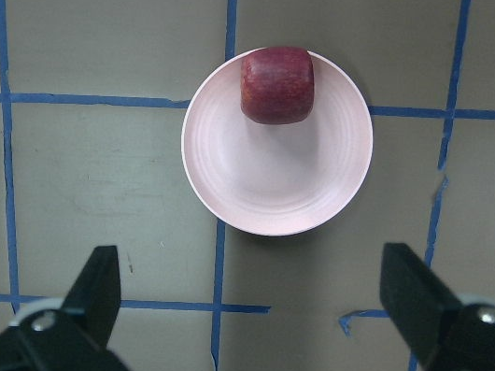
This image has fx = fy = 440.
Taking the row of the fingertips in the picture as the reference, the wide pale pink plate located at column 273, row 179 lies above it.
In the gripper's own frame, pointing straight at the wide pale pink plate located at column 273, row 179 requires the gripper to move down.
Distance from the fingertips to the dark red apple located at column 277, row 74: 25.1 centimetres.
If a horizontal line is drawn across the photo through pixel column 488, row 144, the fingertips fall below it.
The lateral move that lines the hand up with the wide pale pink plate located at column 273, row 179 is 4.2 centimetres to the right.
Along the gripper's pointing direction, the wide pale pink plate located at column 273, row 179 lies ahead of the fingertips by 31.3 centimetres.
